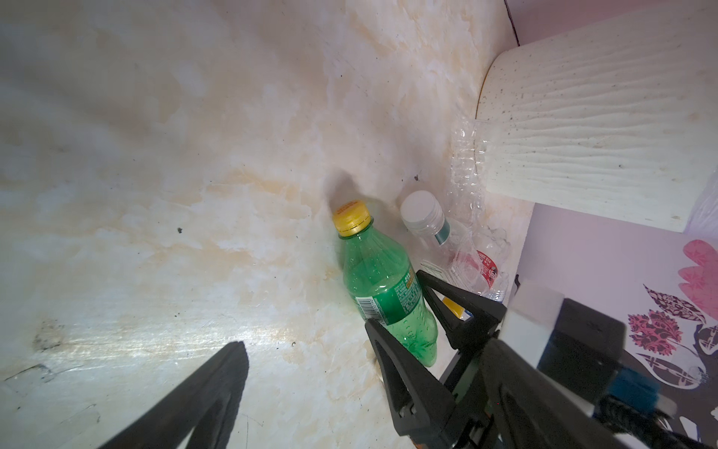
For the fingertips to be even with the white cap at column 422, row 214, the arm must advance 16.0 centimeters.
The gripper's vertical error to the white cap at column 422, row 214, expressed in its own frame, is 2.4 centimeters down.
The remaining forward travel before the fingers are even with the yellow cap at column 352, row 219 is 11.2 centimeters.
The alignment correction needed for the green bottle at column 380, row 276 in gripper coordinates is 1.5 centimeters right and 4.3 centimeters down.
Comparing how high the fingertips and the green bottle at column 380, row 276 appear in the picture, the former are lower.
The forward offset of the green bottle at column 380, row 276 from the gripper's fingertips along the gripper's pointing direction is 9.6 centimeters.
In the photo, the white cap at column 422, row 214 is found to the right of the gripper.
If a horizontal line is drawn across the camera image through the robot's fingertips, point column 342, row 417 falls below it.
